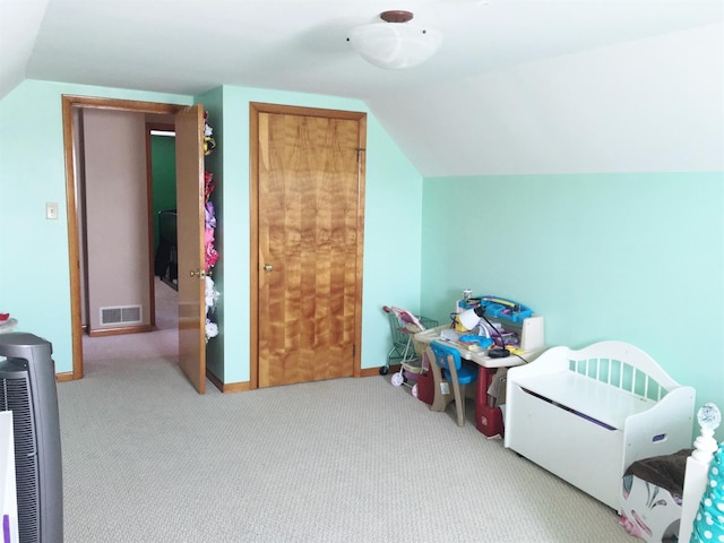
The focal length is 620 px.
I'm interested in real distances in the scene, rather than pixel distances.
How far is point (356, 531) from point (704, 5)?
231 cm

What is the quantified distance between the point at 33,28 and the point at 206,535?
2127 millimetres

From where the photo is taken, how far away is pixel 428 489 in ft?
9.44

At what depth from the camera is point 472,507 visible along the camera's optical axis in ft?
8.91

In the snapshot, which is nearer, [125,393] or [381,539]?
[381,539]

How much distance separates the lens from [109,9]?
2.33 m

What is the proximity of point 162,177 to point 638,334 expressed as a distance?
26.6ft

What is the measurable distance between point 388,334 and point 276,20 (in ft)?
9.03

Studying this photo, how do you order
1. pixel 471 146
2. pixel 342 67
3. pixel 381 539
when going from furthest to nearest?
pixel 471 146, pixel 342 67, pixel 381 539

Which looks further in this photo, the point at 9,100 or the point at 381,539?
the point at 9,100

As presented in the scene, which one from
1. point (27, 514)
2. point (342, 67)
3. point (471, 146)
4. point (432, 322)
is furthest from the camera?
point (432, 322)

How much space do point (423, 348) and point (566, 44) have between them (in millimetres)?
2171

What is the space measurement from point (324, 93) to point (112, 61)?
1.34 metres

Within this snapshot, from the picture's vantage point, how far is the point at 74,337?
432 cm

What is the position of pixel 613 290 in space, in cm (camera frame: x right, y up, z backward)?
(129, -10, -315)

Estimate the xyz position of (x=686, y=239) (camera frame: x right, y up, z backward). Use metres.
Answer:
(1.47, 0.15, -2.80)

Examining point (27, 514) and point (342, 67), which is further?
point (342, 67)

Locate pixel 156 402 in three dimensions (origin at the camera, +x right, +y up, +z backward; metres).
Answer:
(-1.33, -0.84, -3.97)

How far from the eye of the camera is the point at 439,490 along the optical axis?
2.87m

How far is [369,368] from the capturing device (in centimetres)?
463

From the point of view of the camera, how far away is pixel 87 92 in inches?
162

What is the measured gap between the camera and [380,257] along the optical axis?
456 cm

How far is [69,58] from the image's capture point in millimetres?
3225
